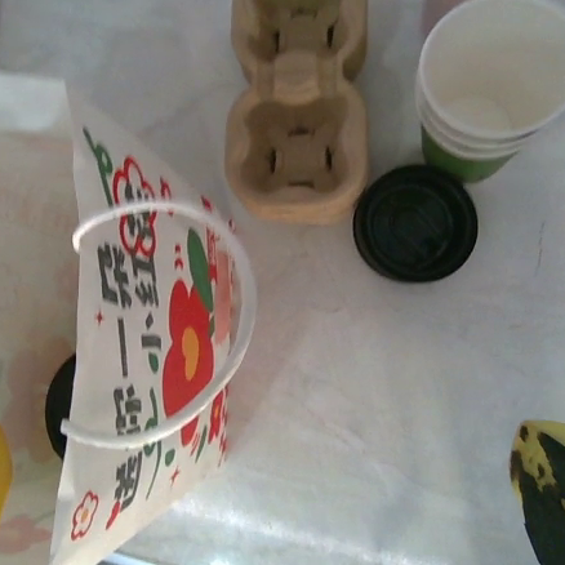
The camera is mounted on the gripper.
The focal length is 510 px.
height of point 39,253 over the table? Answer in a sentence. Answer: It's 11.5 cm up.
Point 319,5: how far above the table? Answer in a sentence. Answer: It's 4.5 cm up.
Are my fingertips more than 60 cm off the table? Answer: no
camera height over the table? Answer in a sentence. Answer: It's 43.4 cm up.
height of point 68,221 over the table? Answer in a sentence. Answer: Its height is 8.7 cm.
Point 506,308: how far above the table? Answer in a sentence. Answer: It's 0.0 cm up.
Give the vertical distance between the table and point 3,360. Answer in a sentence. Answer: It's 14.2 cm up.
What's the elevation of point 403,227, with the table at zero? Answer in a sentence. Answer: Its height is 2.9 cm.
